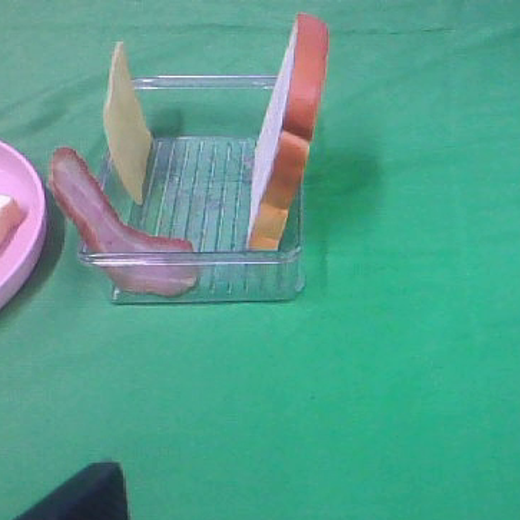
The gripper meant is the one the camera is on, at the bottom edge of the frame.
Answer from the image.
How far in front of the tool tip does the bread at (284, 142) sit along the gripper's pointing direction, ignoring sideways offset?
Answer: 32.7 cm.
hmm, the bread at (284, 142)... left of my hand or right?
Answer: Left.
Should the gripper go up or down in the onboard camera view so it's aimed squarely at the bread at (284, 142)?
Answer: Up.
